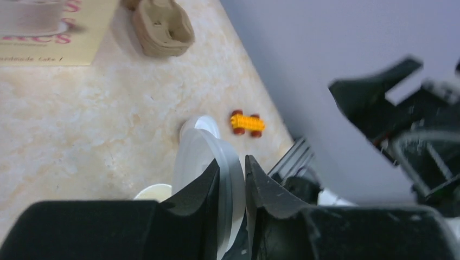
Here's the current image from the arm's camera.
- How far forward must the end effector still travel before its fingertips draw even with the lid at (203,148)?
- 0.9 cm
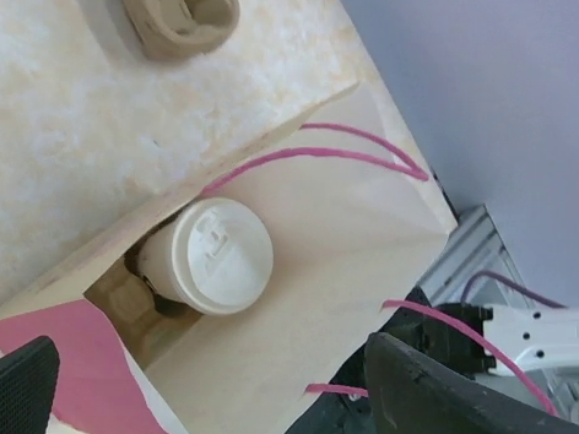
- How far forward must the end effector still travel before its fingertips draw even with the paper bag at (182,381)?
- 11.3 cm
